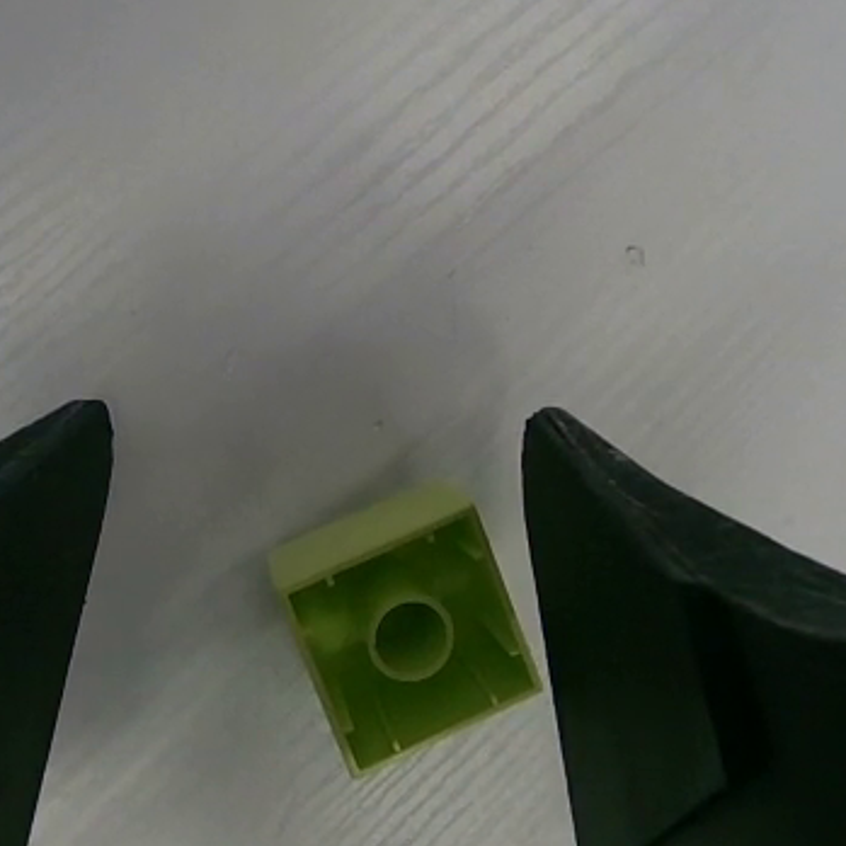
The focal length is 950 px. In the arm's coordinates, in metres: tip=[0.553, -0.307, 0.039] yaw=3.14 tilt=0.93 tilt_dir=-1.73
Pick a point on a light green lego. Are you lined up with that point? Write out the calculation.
Light green lego: at (408, 631)
Going straight down, the gripper lands at: (306, 424)
Gap right in the image: about 0.013 m
Gap up in the image: about -0.029 m
Image right, in the arm's axes = (cos(yaw), sin(yaw)) = (cos(3.14), sin(3.14)) = (-1.000, 0.002)
Image up, in the arm's axes = (-sin(yaw), cos(yaw)) = (-0.002, -1.000)
Move = gap right * image right + gap up * image up = 0.013 * (-1.000, 0.002) + (-0.029) * (-0.002, -1.000) = (-0.013, 0.029) m
Goal = tip + move = (0.553, -0.307) + (-0.013, 0.029) = (0.540, -0.278) m
Distance to move = sqrt((-0.013)^2 + 0.029^2) = 0.032 m
Lined up (within 0.02 m)? 0.032 >= 0.02, so no
